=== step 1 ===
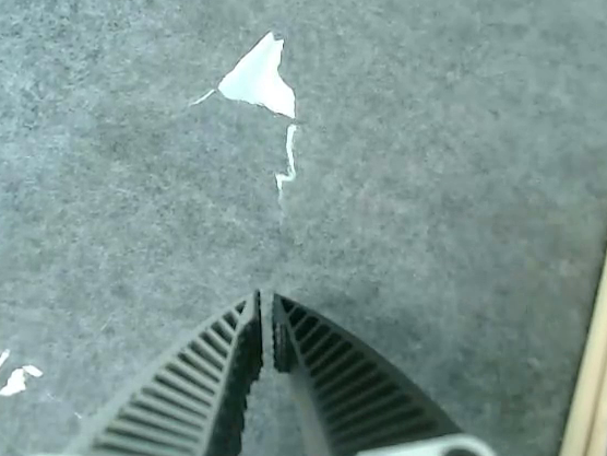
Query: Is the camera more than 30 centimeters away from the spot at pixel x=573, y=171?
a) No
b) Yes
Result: a)
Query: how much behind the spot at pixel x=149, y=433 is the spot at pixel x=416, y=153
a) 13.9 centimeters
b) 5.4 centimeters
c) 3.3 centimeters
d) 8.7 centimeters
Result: d)
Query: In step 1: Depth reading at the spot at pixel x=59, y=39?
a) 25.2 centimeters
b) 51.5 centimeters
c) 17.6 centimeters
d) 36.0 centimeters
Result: c)
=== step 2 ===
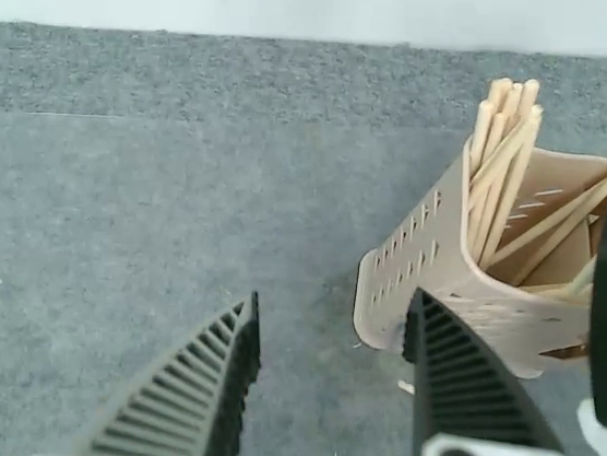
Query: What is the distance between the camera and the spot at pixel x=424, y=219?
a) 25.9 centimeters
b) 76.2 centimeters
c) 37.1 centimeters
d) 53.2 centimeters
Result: a)
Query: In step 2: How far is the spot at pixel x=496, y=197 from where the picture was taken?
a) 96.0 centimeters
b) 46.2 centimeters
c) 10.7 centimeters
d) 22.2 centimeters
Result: d)
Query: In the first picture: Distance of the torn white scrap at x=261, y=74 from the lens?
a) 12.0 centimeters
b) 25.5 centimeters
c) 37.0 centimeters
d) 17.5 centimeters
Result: d)
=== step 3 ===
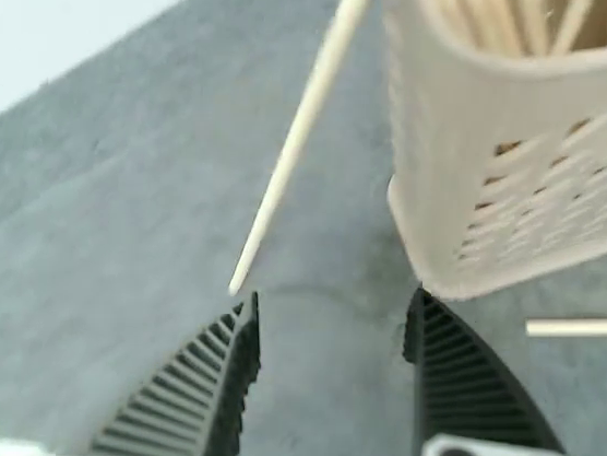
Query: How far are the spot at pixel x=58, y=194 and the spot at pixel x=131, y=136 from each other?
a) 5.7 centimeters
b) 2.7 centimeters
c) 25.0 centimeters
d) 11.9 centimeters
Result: a)
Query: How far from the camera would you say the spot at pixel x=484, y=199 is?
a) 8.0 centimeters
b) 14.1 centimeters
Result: b)
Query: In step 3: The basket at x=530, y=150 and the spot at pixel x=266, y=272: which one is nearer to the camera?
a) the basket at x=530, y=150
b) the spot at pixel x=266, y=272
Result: a)
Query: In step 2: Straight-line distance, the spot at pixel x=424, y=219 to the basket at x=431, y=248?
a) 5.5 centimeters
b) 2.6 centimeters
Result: b)
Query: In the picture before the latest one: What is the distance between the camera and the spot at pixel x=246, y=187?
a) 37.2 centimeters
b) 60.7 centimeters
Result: a)
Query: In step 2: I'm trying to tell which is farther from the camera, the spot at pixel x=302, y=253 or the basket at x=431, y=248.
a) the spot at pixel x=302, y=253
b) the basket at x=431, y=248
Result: a)
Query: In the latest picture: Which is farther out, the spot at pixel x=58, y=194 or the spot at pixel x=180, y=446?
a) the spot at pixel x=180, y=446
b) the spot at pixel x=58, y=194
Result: b)
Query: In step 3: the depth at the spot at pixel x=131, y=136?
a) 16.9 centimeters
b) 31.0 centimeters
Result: b)
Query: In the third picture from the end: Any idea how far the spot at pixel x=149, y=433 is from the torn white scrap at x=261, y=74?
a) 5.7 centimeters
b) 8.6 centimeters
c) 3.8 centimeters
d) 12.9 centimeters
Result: d)
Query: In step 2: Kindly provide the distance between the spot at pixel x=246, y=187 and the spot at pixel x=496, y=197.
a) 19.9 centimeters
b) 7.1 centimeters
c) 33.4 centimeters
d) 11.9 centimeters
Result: a)
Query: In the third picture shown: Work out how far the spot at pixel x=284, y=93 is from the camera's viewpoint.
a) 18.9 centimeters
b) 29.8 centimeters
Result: b)
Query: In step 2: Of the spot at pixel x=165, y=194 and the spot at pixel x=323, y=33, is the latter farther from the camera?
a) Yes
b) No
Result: a)
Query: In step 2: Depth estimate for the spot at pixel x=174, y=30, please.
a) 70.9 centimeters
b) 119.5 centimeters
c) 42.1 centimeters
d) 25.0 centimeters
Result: c)
